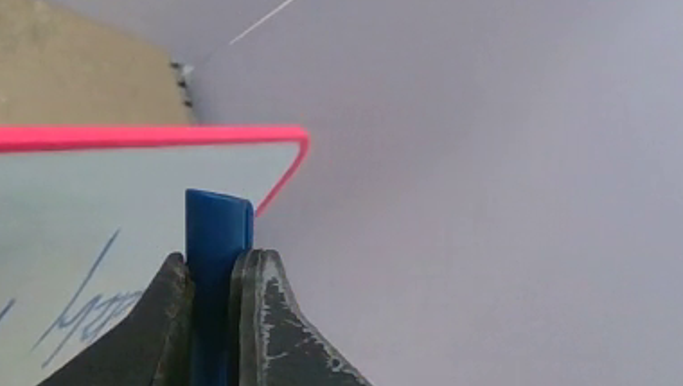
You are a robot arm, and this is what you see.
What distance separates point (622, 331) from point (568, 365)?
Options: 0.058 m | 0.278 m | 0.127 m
0.058 m

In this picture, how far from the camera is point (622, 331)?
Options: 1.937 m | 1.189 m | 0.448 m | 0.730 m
0.730 m

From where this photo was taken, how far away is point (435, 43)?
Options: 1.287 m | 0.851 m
0.851 m

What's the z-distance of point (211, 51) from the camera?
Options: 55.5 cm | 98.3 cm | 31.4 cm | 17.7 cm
98.3 cm

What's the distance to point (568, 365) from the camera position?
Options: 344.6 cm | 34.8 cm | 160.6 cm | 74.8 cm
74.8 cm

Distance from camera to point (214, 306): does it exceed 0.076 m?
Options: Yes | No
Yes

